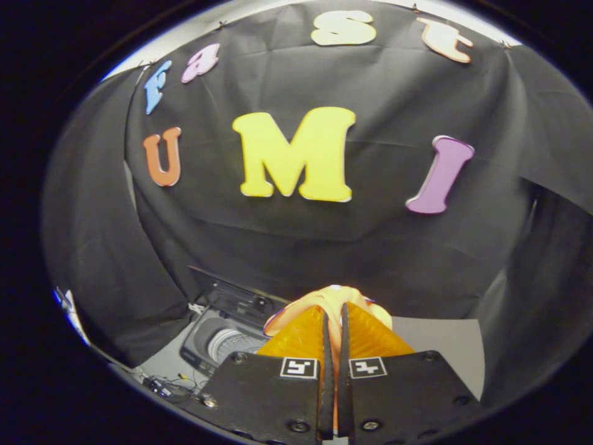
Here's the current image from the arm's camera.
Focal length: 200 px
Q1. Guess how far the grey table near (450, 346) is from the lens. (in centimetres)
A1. 20.9 centimetres

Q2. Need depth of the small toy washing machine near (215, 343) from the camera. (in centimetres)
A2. 52.2 centimetres

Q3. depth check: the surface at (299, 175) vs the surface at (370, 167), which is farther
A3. the surface at (299, 175)

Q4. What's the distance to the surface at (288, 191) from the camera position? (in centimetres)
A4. 61.7 centimetres

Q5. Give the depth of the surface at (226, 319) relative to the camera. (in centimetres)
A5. 57.3 centimetres

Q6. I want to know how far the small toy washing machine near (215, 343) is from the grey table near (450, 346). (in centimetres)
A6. 68.8 centimetres

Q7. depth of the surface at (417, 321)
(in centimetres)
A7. 29.1 centimetres

